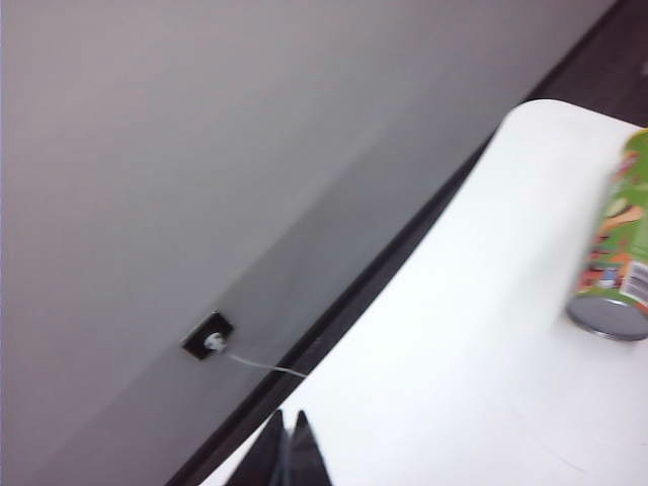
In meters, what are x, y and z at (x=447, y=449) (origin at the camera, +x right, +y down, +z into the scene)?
(0.101, 0.181, 0.408)

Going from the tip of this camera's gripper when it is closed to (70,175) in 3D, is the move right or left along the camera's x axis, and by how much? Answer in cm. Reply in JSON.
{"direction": "left", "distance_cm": 30.7}

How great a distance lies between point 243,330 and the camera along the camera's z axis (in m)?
0.96

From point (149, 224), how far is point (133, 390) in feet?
1.09

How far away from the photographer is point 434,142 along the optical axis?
3.702 feet

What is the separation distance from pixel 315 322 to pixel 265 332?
0.17 m

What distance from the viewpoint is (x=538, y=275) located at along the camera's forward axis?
1.553 ft

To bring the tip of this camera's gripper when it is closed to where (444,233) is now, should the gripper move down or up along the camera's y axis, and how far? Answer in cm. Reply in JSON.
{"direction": "up", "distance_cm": 5.0}

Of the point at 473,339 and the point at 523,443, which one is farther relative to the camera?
the point at 473,339

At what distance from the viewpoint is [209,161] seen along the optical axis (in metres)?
0.69

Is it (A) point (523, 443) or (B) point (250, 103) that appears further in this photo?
(B) point (250, 103)

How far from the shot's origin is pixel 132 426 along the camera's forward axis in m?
0.86

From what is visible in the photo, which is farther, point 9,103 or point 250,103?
point 250,103

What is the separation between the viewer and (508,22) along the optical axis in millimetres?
1089

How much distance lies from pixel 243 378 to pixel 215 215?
45.8cm

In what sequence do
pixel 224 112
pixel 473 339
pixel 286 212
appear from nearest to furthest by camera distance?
pixel 473 339 < pixel 224 112 < pixel 286 212

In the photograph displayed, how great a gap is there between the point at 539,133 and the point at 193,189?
0.49 m

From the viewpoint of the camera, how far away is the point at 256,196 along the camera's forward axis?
800 millimetres

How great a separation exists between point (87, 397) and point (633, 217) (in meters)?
0.79

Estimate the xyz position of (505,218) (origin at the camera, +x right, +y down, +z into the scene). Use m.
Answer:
(0.194, -0.029, 0.517)

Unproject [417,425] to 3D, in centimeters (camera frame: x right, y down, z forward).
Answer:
(7.8, 16.7, 42.4)

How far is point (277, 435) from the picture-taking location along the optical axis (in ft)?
0.29

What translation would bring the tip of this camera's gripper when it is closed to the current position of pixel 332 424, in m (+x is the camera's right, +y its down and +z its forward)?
(0.009, 0.135, 0.346)

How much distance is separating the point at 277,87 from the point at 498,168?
36.0cm

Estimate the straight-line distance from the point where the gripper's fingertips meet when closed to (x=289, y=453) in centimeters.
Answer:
0.6

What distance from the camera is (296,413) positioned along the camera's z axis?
454 mm

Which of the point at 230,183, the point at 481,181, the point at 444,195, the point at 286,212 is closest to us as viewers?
the point at 481,181
